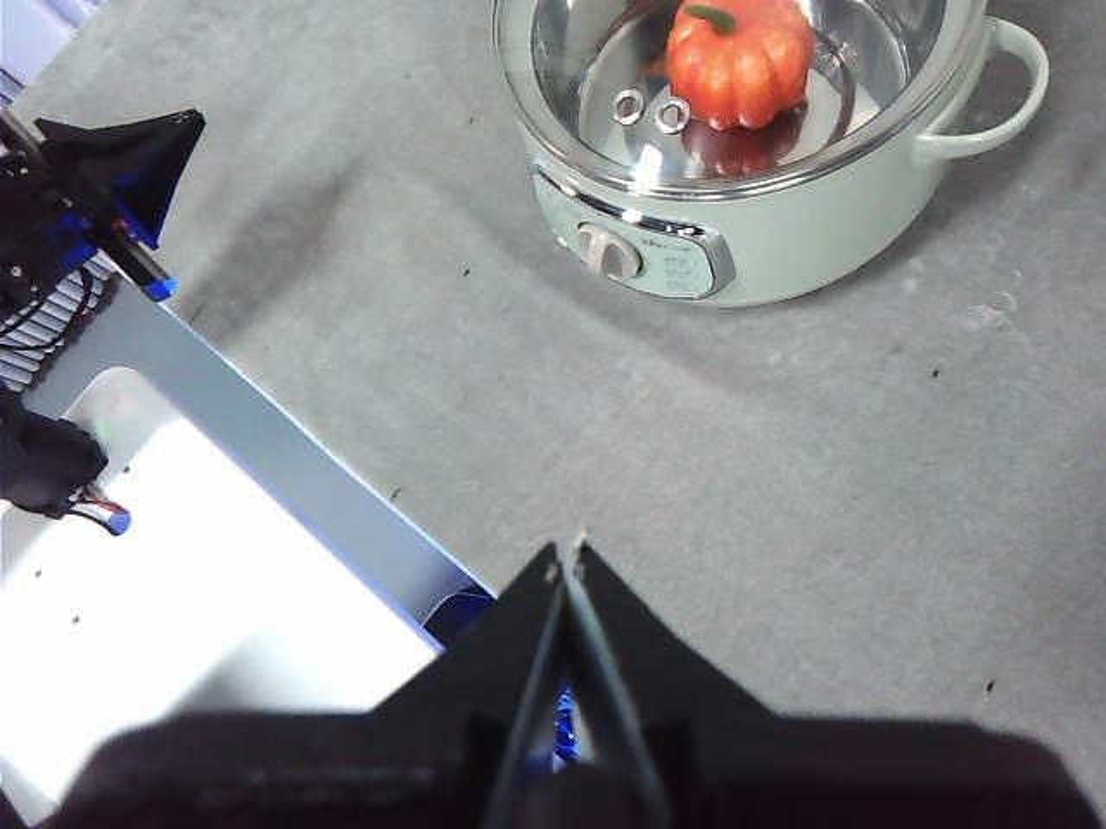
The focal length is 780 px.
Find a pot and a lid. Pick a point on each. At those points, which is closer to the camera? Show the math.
Pot: at (813, 227), depth ≈ 37.9 cm
Lid: at (579, 59), depth ≈ 48.5 cm
Depths: 37.9 < 48.5
Closer: pot
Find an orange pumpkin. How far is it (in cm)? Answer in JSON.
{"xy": [742, 59], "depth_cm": 41.0}
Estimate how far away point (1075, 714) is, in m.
0.374
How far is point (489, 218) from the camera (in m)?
0.545
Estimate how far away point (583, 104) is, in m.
0.494
